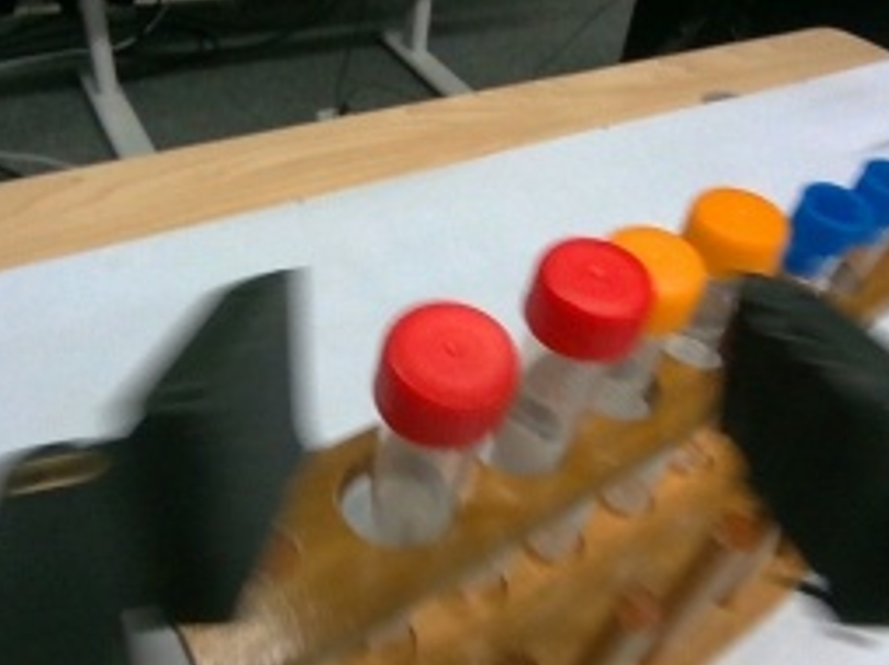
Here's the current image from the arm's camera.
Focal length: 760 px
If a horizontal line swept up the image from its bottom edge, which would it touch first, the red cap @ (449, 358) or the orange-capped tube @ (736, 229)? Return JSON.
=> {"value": "the red cap"}
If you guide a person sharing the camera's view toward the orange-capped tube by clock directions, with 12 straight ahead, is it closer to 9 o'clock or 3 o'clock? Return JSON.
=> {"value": "3 o'clock"}
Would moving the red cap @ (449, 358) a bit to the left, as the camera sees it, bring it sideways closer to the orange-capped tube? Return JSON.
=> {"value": "no"}
